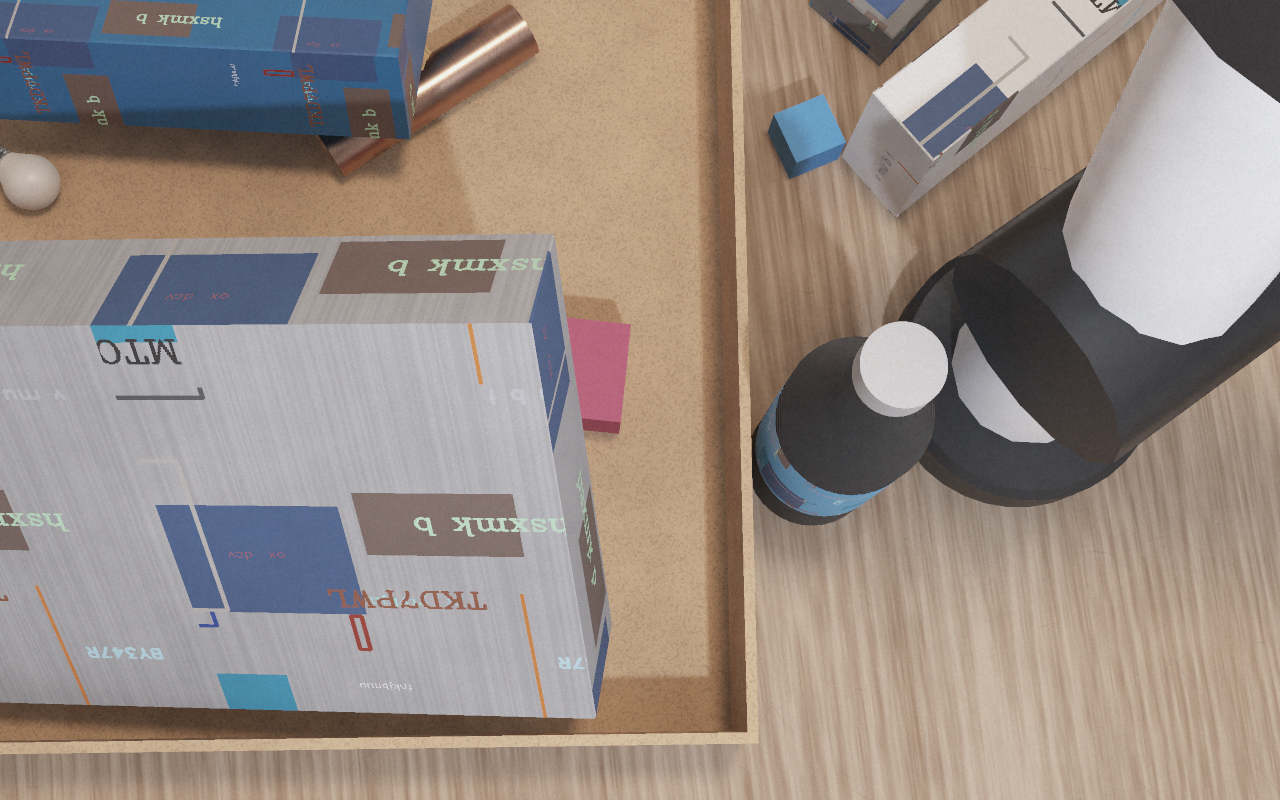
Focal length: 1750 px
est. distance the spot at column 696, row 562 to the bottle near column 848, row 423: 7.3 inches
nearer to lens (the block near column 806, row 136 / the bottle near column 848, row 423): the bottle
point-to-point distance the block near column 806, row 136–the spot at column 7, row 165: 14.5 inches
